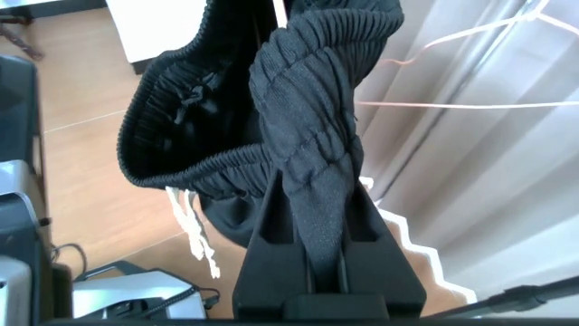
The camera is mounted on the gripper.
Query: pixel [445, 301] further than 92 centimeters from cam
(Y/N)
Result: Y
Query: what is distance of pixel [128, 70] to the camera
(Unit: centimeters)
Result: 181.9 centimeters
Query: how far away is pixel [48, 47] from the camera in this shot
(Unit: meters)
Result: 1.850 meters
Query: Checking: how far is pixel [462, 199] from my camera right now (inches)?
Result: 39.7 inches
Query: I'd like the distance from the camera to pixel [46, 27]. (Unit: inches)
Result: 77.6 inches
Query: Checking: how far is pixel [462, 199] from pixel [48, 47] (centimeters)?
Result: 245.4 centimeters
